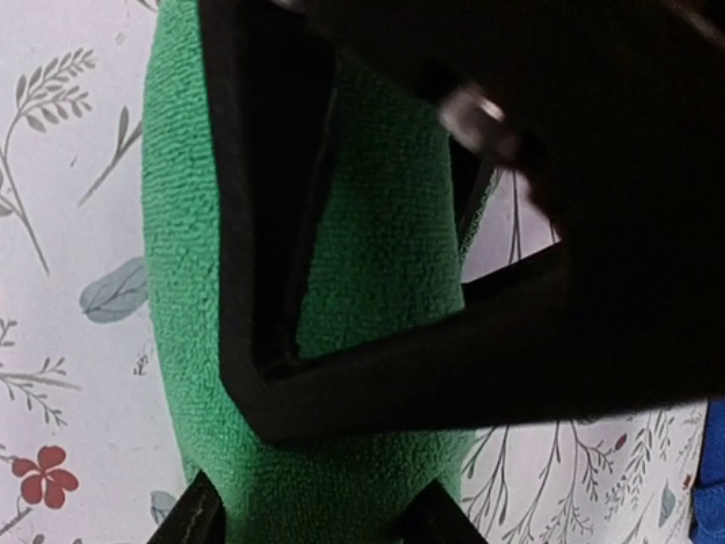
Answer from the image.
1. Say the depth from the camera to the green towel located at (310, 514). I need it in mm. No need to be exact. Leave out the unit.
71
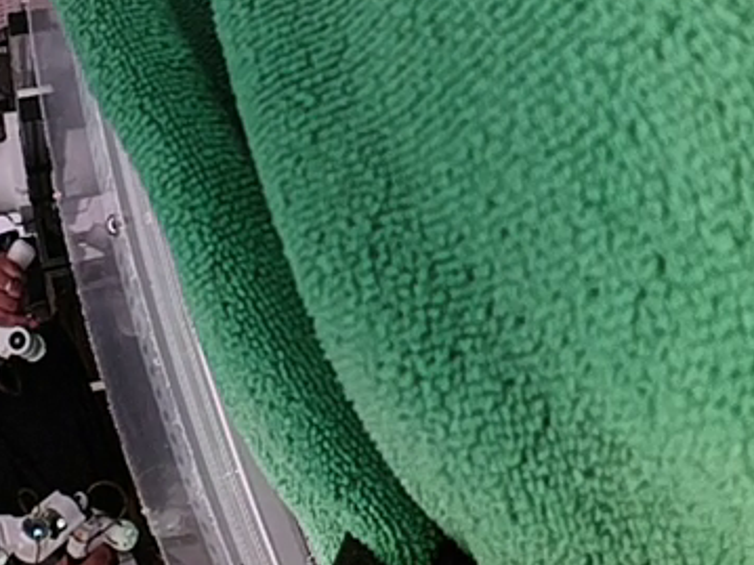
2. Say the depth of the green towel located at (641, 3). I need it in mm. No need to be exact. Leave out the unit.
41
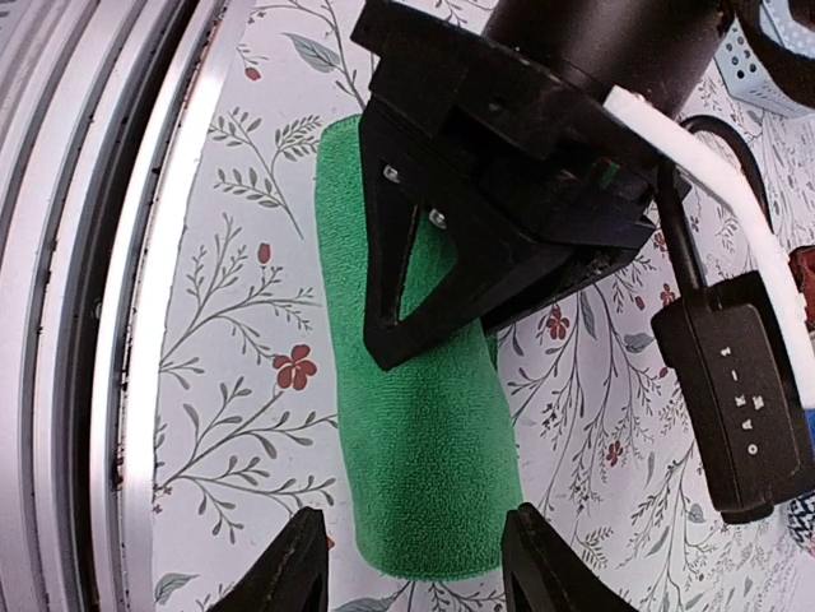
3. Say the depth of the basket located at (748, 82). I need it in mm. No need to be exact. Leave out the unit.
281
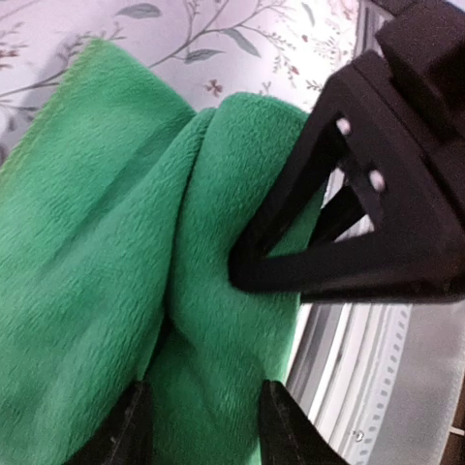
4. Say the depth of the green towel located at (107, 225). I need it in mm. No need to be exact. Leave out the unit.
104
